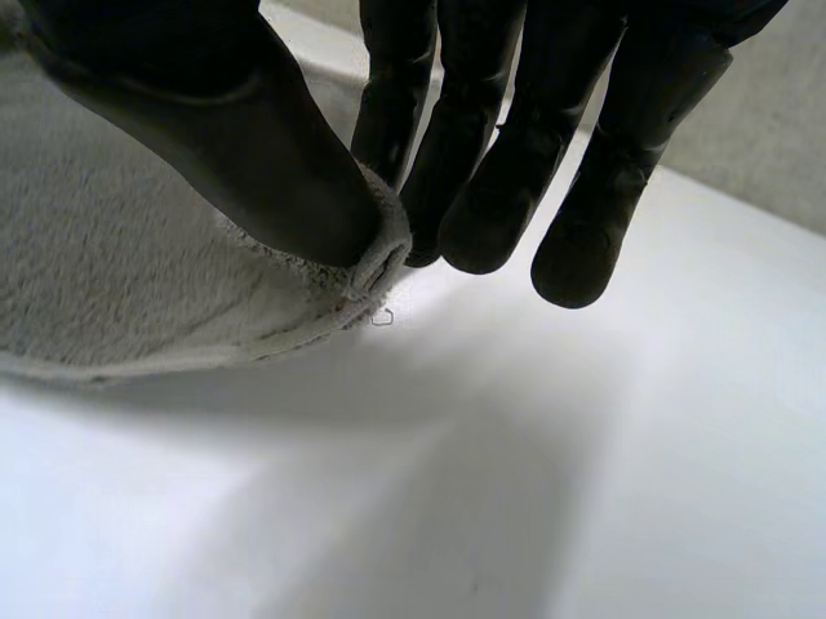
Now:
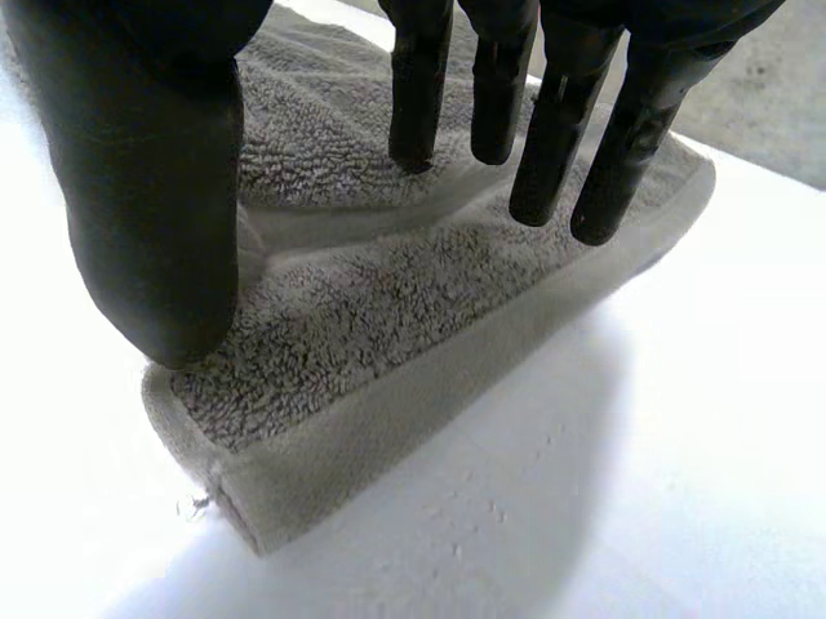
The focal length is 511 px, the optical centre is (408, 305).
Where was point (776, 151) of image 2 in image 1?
[706, 167]
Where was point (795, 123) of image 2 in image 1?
[721, 142]
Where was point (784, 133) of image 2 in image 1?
[712, 151]
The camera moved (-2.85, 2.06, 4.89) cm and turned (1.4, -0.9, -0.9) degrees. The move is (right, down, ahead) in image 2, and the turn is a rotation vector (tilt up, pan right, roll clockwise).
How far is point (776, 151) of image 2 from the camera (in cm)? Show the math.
In image 1: (706, 167)
Lens distortion: small
Without the rotation = (706, 167) rotated by (-1.4, 0.9, 0.9) degrees = (717, 184)
Disparity in x = 717 − 776 = -59 px
Pixels from centre = 717 − 408 = 309 px
Depth = (focal length × move right − pixels from centre × move ahead) ÷ disparity = (511 × (-2.85) − 309 × 4.89) ÷ (-59) = (-1456.35 − 1511.01) ÷ (-59) = -2967.36 ÷ (-59) = 50.3 cm
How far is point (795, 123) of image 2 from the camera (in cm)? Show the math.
In image 1: (721, 142)
Lens distortion: small
Without the rotation = (721, 142) rotated by (-1.4, 0.9, 0.9) degrees = (732, 159)
Disparity in x = 732 − 795 = -63 px
Pixels from centre = 732 − 408 = 324 px
Depth = (focal length × move right − pixels from centre × move ahead) ÷ disparity = (511 × (-2.85) − 324 × 4.89) ÷ (-63) = (-1456.35 − 1584.36) ÷ (-63) = -3040.71 ÷ (-63) = 48.3 cm
